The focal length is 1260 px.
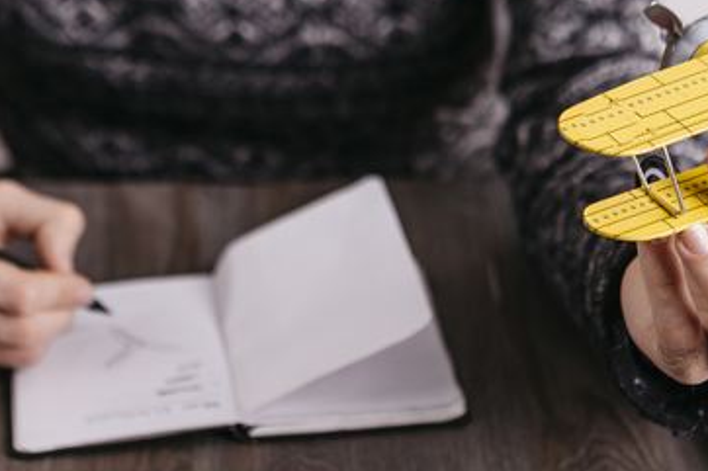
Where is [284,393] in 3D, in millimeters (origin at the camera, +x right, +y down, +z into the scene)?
(-49, 111, 882)

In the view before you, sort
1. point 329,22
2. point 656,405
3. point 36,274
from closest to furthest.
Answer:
point 656,405 < point 36,274 < point 329,22

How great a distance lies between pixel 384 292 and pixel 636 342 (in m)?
0.21

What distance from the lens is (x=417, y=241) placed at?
1.06 meters

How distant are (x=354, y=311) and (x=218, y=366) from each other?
0.36 ft

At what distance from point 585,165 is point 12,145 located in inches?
29.3

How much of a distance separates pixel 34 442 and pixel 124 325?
14 cm

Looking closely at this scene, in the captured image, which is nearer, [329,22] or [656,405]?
[656,405]

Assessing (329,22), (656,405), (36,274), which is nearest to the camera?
(656,405)

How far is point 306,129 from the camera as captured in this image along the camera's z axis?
1.33 m

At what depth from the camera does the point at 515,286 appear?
1.01m

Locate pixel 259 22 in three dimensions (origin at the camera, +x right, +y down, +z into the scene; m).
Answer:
(-0.09, -0.21, 1.24)

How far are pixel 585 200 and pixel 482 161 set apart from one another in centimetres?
54

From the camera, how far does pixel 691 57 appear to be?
0.66 metres

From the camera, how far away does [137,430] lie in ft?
2.88

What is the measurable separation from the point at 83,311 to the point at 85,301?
0.05 metres

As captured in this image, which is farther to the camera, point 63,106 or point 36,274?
point 63,106

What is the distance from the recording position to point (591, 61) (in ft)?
3.34

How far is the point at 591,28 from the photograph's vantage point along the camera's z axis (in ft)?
3.40

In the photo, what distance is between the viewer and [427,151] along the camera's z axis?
138 centimetres

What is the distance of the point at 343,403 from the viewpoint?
889 mm

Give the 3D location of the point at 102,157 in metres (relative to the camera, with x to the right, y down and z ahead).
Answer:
(-0.26, -0.08, 1.35)

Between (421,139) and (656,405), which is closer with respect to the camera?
(656,405)
